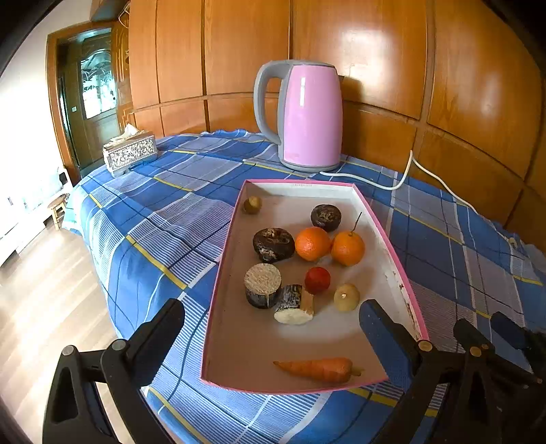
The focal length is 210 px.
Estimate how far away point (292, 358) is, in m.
0.157
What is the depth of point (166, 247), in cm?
25.8
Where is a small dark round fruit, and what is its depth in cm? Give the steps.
Position in the image: (325, 216)
Edge pixels: (312, 210), (340, 223)
Size in pixels = √((340 - 312)² + (223 - 210)²) = 31 px
Physical size ≈ 4.1 cm
Distance = focal length · physical size / size in pixels = 210 · 4.1 / 31 = 27.8 cm
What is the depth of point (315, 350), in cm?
16.2
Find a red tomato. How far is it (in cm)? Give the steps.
Position in the image: (317, 278)
Edge pixels: (317, 266), (317, 293)
Size in pixels = 293 - 266 = 27 px
Physical size ≈ 2.7 cm
Distance = focal length · physical size / size in pixels = 210 · 2.7 / 27 = 21.0 cm
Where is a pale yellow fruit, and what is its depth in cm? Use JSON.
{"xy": [345, 296], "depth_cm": 17.9}
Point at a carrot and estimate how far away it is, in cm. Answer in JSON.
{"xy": [330, 369], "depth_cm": 13.1}
